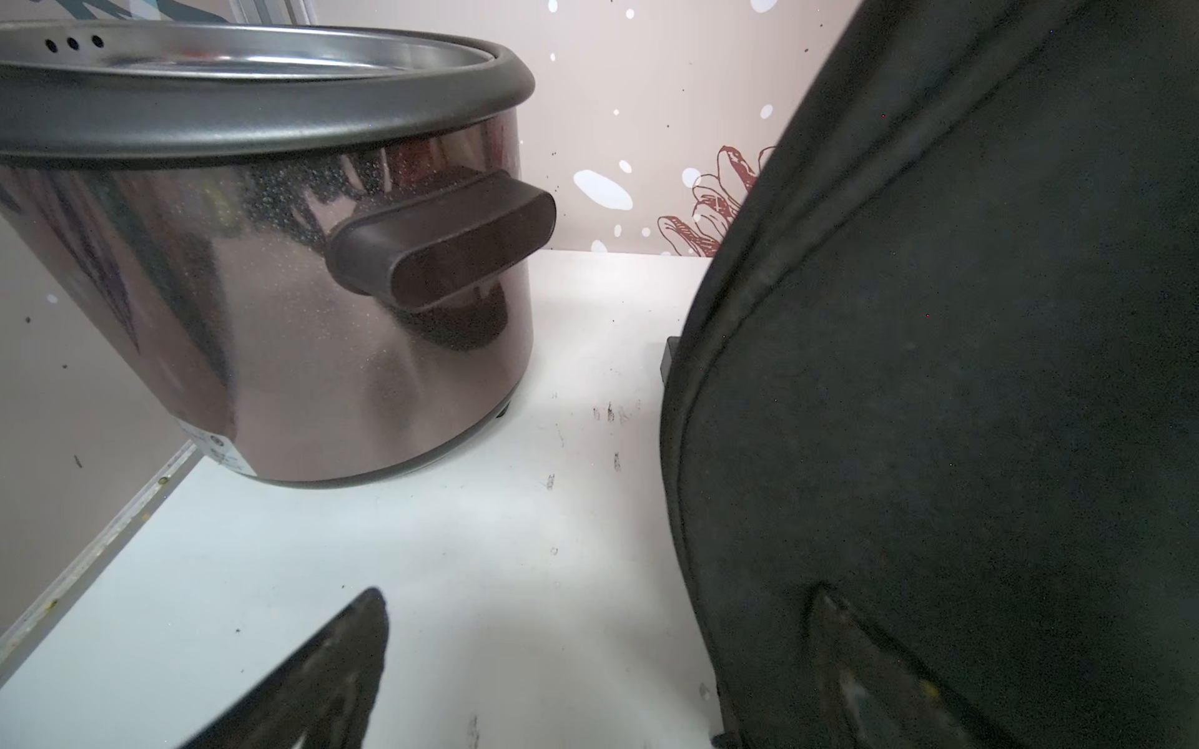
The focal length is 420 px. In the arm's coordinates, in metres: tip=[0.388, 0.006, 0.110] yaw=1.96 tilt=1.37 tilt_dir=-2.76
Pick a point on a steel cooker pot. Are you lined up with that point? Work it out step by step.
Steel cooker pot: at (258, 291)
Going straight down, the gripper lands at: (588, 734)
Error right in the picture ≈ -0.109 m
Error up in the picture ≈ 0.076 m
Picture right, in the arm's axes = (cos(yaw), sin(yaw)) = (cos(1.96), sin(1.96)) = (-0.379, 0.925)
Picture up, in the arm's axes = (-sin(yaw), cos(yaw)) = (-0.925, -0.379)
Move = error right × picture right + error up × picture up = -0.109 × (-0.379, 0.925) + 0.076 × (-0.925, -0.379) = (-0.029, -0.130) m
New position = tip + move = (0.388, 0.006) + (-0.029, -0.130) = (0.359, -0.124) m
Length of the move = √((-0.029)² + (-0.130)²) = 0.133 m
Lined up (within 0.02 m)? 0.133 ≥ 0.02, so no
